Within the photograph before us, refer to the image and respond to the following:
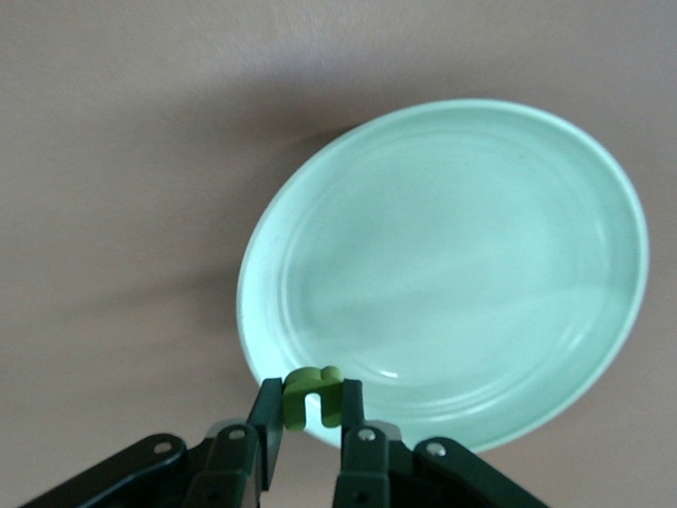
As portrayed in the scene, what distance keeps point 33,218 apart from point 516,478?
0.34 metres

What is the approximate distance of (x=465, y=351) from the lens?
0.23m

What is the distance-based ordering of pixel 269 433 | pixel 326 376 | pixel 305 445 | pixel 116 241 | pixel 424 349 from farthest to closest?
pixel 305 445 > pixel 424 349 > pixel 116 241 > pixel 326 376 > pixel 269 433

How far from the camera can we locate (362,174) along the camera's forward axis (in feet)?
0.62

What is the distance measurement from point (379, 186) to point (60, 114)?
5.71 inches

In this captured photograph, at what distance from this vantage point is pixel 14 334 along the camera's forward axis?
0.22m

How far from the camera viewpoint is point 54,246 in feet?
0.66

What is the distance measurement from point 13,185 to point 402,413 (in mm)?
235

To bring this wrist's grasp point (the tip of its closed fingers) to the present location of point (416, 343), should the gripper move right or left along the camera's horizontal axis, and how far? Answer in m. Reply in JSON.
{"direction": "right", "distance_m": 0.053}

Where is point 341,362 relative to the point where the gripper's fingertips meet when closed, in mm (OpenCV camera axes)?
(11, 0, 67)

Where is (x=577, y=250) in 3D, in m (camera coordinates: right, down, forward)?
(0.121, -0.003, 0.209)

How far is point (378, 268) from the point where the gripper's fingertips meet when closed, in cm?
7.8

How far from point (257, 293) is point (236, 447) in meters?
0.09

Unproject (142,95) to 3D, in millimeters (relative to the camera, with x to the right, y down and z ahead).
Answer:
(-86, -70, 177)

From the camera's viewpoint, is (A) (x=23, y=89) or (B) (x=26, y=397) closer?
(A) (x=23, y=89)

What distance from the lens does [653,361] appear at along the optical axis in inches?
9.91

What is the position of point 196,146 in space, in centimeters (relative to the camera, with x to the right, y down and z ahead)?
(-6.6, -5.0, 18.6)

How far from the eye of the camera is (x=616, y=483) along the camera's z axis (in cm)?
29.6

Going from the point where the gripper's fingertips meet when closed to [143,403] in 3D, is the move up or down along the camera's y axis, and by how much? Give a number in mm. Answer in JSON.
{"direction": "down", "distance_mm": 30}

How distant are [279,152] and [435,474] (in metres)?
0.14

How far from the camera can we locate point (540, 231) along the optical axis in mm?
208

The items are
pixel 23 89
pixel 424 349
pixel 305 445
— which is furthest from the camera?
pixel 305 445

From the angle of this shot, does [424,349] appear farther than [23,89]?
Yes

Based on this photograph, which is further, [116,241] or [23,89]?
[116,241]

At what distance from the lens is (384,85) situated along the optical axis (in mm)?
180

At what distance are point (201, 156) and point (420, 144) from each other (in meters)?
0.10

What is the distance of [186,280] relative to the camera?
214 millimetres
